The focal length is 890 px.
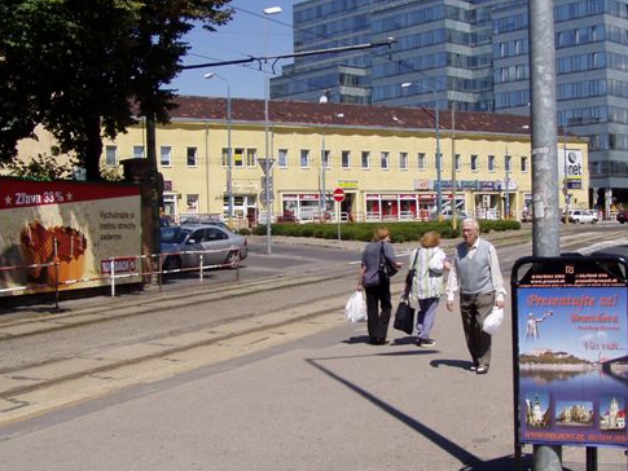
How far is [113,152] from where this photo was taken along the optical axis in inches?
2407

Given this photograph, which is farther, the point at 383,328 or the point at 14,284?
the point at 14,284

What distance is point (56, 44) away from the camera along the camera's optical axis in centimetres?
1874

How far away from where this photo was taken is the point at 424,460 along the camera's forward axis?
21.5ft

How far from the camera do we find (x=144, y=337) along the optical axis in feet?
47.1

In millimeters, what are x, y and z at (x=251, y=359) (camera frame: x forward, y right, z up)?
(11687, -817, -1626)

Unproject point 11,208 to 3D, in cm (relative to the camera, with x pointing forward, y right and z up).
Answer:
(1866, -631, 55)

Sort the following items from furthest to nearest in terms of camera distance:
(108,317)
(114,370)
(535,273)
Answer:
(108,317) > (114,370) > (535,273)

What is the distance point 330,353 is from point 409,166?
63982mm

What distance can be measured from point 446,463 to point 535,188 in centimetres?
217

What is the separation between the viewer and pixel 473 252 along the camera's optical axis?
9.51 m

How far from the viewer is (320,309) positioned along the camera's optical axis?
17.4 metres

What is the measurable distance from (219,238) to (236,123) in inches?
1420

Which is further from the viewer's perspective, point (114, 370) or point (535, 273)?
point (114, 370)

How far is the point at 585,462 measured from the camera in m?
6.10

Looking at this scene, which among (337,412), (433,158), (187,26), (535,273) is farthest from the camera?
(433,158)

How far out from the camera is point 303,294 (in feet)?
68.9

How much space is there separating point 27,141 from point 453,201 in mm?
24655

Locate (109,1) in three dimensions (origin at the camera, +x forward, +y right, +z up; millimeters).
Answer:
(18972, -4314, 4927)

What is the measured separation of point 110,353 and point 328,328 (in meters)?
3.74

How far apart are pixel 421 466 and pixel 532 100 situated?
2.69 meters

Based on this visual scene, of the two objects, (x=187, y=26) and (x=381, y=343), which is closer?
(x=381, y=343)

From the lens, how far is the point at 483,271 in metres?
9.46
